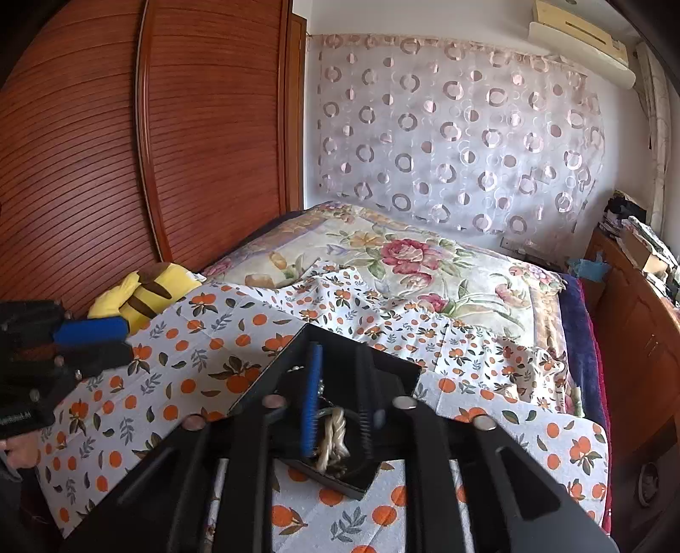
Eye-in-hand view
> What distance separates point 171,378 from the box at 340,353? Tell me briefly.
213 mm
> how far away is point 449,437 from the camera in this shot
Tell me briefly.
That's 65 mm.
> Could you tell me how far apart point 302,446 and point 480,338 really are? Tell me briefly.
Somewhere around 749 mm.
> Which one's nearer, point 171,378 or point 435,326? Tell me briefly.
Point 171,378 is closer to the camera.
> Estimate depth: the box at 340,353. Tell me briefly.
That's 260 mm.
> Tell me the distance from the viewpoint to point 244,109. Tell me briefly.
Roughly 846 mm.
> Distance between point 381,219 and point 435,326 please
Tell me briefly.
The distance is about 777 mm.
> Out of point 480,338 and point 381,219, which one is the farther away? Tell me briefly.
point 381,219
